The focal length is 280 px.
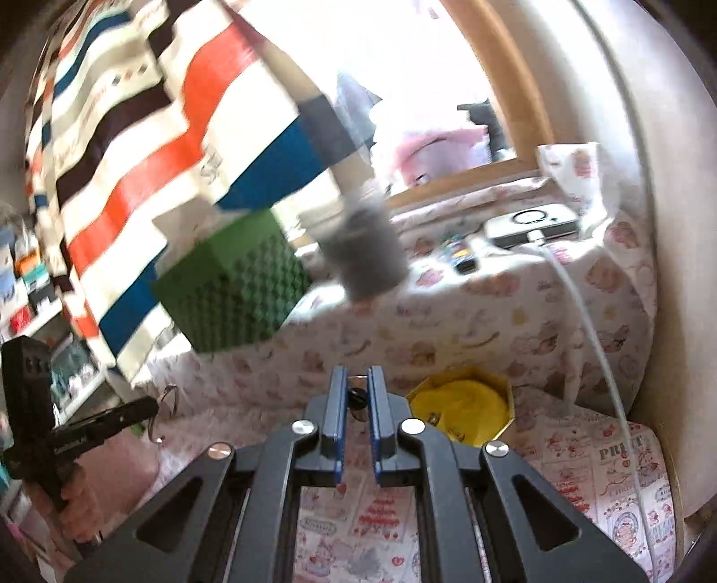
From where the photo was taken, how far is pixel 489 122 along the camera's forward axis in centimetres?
29.0

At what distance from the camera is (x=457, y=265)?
0.230 metres

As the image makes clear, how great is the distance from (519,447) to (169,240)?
19.14 inches

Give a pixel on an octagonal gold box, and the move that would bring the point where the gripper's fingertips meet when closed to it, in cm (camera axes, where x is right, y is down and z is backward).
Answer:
(507, 390), offset (13.6, 4.4, -8.6)

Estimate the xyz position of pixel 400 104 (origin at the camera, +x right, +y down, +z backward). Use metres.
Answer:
(0.064, -0.286, -0.317)

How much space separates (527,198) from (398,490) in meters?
0.334

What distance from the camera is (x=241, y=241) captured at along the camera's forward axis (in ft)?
0.916

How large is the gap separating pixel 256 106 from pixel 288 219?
16.4 cm

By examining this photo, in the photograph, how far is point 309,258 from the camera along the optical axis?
0.375 metres

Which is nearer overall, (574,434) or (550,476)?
(550,476)

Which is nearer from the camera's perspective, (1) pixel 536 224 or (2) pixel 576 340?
(2) pixel 576 340

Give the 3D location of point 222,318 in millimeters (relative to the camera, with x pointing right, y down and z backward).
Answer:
(-155, 19, -292)

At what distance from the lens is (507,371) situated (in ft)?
0.818

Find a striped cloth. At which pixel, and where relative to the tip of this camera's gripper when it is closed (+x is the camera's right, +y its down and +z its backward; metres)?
(148, 148), offset (-0.319, -0.271, -0.148)

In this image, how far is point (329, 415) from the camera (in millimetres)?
83

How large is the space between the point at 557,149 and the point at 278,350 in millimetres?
396

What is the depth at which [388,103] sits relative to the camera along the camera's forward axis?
32.3 cm

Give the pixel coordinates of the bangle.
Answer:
[165, 415]

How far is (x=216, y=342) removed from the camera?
32.5 centimetres

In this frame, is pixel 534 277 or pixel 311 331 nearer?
pixel 534 277
